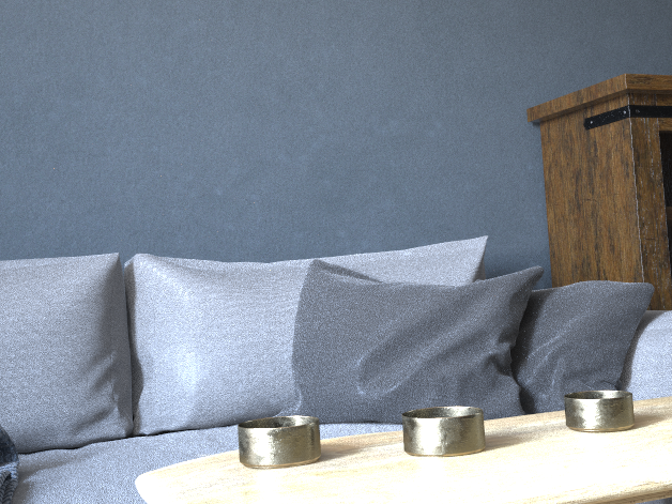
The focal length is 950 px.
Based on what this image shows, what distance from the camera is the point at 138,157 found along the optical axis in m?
2.32

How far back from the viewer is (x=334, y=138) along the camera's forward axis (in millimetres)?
2502

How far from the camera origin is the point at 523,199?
8.85 ft

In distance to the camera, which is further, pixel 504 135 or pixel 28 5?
pixel 504 135

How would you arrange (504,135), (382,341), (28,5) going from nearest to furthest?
(382,341), (28,5), (504,135)

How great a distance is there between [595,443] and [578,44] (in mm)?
2199

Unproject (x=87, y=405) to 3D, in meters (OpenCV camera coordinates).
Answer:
(-0.49, 0.30, 1.90)

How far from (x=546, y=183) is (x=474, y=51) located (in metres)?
0.43

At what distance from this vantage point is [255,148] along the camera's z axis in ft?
7.95

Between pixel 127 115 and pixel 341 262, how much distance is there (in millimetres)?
641

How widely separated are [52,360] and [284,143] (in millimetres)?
867

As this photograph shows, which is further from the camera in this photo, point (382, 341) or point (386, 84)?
point (386, 84)

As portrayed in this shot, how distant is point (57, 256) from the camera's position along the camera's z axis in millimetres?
2242

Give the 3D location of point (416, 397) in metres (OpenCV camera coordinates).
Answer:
(0.15, 0.27, 1.78)

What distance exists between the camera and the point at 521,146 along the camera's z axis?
2.70 meters

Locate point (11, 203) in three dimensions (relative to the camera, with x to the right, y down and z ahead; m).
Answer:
(-0.74, -0.11, 2.21)

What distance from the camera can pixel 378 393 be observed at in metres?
1.79

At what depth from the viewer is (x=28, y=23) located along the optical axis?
7.37 feet

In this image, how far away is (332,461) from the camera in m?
0.81

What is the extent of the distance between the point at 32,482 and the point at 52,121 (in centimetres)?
101

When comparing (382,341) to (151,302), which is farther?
(151,302)

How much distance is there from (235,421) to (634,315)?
84 centimetres

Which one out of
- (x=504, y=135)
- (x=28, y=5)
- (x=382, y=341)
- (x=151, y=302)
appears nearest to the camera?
(x=382, y=341)
